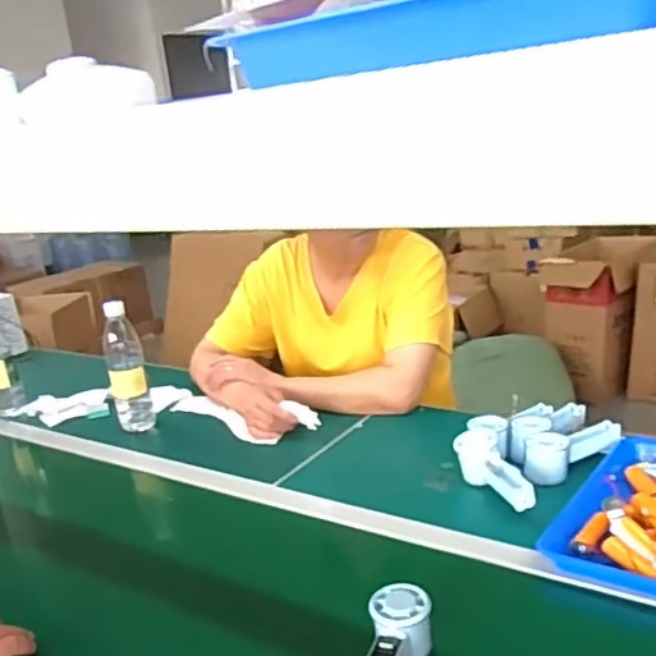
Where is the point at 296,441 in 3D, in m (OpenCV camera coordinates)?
(-0.055, 0.194, 1.219)

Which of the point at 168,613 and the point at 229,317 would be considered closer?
the point at 168,613

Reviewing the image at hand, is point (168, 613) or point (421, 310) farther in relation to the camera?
point (421, 310)

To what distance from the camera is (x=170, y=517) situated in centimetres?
138.3

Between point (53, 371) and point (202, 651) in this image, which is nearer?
point (202, 651)

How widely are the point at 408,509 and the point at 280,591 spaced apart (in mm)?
503

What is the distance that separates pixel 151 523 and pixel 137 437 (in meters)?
0.186

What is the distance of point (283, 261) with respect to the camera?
1521 mm

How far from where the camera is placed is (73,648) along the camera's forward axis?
755 millimetres

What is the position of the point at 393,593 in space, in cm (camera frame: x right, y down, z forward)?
(6.3, 26.0, 69.0)

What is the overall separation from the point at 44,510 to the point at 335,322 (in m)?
0.747

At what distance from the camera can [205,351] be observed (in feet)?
4.873

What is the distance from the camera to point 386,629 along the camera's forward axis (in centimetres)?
65.7

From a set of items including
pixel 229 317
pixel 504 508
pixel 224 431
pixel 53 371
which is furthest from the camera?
pixel 53 371

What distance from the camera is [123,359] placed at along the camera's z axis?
1.302 meters

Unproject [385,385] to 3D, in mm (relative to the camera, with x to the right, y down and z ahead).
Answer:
(98, 106, 1292)

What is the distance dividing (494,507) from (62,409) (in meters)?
0.911

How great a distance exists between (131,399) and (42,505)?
43.3 centimetres

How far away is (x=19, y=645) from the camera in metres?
0.694

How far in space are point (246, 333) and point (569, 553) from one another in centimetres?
90.3

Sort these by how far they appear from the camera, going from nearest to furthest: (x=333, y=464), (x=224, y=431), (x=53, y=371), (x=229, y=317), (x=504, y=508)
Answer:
(x=504, y=508) → (x=333, y=464) → (x=224, y=431) → (x=229, y=317) → (x=53, y=371)

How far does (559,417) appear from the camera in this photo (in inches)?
43.11

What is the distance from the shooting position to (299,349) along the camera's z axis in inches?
59.22
